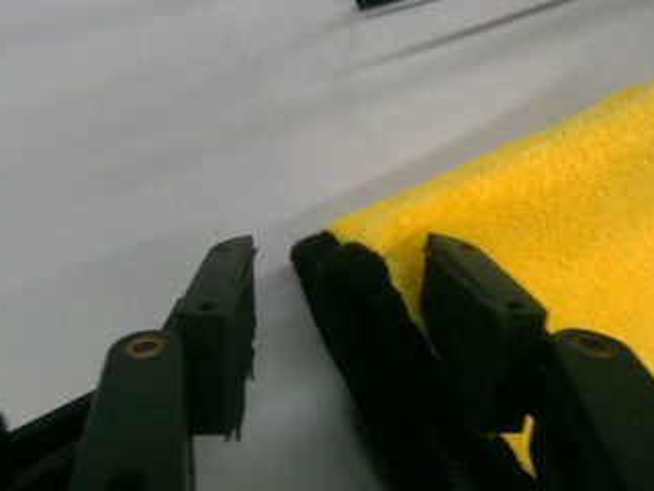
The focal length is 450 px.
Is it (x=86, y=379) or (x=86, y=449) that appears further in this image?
(x=86, y=379)

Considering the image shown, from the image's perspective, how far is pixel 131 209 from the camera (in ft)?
0.405

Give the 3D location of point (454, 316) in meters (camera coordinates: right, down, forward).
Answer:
(0.023, 0.013, 0.084)

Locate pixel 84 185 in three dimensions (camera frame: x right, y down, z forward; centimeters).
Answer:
(-7.0, -1.8, 12.3)

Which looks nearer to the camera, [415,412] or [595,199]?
[415,412]

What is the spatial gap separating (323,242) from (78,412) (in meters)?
0.073

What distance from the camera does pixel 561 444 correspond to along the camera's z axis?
2.52 inches

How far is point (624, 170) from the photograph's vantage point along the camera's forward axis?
0.129 metres

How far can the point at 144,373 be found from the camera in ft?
0.198

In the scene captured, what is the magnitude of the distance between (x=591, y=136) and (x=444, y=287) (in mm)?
72

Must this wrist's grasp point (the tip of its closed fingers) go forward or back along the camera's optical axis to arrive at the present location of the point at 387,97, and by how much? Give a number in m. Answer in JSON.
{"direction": "forward", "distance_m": 0.044}

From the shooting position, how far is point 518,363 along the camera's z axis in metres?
0.073

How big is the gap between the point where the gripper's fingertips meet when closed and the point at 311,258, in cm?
0.7

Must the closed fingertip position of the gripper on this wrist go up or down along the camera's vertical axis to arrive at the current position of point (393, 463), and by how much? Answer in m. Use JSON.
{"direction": "down", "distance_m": 0.036}

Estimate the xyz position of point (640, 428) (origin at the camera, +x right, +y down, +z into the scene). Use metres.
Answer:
(0.038, 0.022, 0.056)

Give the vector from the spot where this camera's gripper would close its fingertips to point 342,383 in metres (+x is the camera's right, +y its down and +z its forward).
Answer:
(0.003, 0.029, 0.004)

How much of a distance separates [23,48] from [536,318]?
164 millimetres

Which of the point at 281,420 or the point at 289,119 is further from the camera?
the point at 289,119

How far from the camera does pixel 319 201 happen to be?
0.137 metres

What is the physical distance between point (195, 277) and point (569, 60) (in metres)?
0.177

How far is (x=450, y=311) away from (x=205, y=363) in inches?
1.81

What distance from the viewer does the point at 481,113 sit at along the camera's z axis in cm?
16.3

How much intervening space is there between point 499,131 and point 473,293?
102 mm

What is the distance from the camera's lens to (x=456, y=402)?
0.268 feet

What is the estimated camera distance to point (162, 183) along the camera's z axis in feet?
0.422

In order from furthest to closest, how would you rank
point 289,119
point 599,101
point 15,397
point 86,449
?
point 599,101, point 289,119, point 15,397, point 86,449

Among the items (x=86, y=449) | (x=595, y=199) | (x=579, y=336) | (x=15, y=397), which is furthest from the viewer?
(x=595, y=199)
